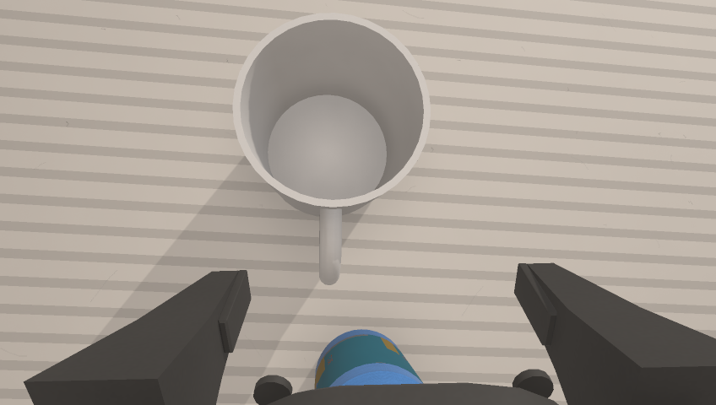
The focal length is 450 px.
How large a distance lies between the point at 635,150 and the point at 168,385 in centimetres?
33.4

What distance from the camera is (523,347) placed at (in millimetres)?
294

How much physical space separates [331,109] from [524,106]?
0.433 ft

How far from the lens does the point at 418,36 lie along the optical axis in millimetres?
303

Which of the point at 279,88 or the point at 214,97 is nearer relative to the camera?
the point at 279,88

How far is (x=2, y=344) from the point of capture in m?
0.266

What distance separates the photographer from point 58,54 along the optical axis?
0.281 m

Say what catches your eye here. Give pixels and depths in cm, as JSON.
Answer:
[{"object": "mug", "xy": [331, 118], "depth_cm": 28.9}]

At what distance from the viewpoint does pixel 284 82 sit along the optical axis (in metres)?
0.239

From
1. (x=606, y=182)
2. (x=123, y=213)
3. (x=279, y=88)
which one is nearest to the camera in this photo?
(x=279, y=88)

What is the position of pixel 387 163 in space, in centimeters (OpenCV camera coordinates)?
(1.9, -2.5, 28.0)

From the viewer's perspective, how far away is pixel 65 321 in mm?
270

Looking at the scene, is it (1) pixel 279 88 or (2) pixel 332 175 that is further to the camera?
(2) pixel 332 175

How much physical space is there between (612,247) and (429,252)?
12.7cm

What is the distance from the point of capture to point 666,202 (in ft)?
1.017

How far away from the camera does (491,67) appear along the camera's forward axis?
30.6cm

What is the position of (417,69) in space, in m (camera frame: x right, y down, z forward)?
(0.025, -0.056, 0.190)

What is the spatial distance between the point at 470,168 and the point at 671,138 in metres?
0.147
